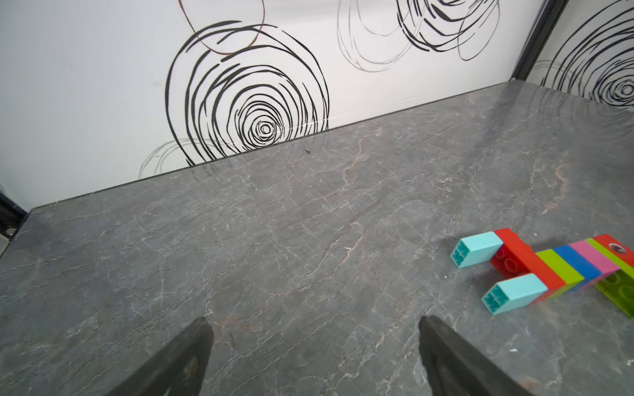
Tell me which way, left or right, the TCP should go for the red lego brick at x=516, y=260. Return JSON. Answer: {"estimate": "right"}
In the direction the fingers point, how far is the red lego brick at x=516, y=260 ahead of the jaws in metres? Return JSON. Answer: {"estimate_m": 0.107}
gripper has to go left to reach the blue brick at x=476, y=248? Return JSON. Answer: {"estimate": false}
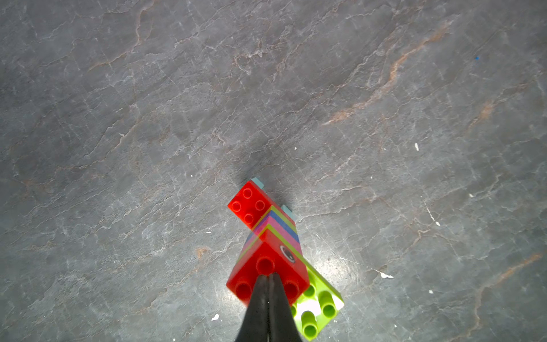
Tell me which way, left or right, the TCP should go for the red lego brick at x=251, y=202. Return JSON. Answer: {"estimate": "left"}
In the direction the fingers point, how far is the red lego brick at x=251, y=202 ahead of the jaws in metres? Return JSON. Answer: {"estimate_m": 0.091}
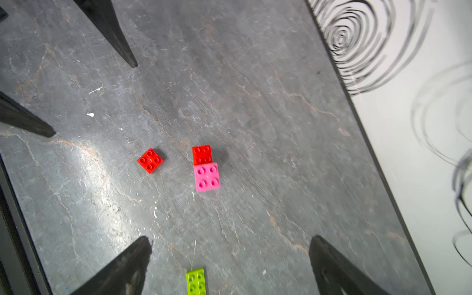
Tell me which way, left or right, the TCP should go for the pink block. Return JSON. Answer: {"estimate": "left"}
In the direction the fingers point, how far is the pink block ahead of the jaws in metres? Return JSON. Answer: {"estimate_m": 0.118}
